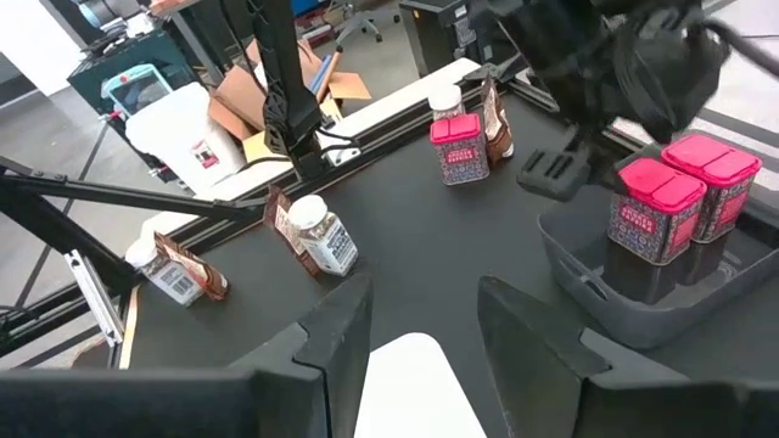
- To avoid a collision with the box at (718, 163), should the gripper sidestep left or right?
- left
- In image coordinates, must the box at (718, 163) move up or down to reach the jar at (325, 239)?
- down
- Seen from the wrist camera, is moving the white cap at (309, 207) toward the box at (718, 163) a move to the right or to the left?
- right
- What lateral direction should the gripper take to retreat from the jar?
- right
